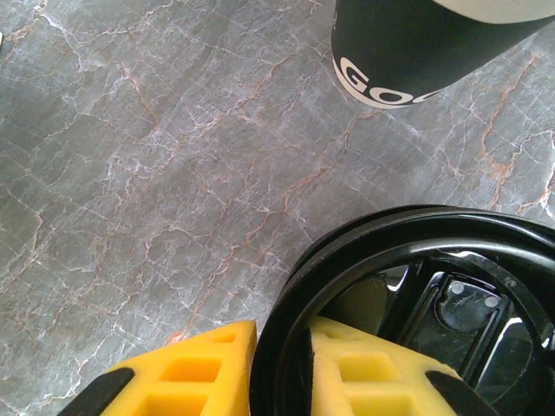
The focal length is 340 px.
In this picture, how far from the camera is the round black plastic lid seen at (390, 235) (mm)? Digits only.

78

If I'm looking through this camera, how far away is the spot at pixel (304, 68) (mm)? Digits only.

183

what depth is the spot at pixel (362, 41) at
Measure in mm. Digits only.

129

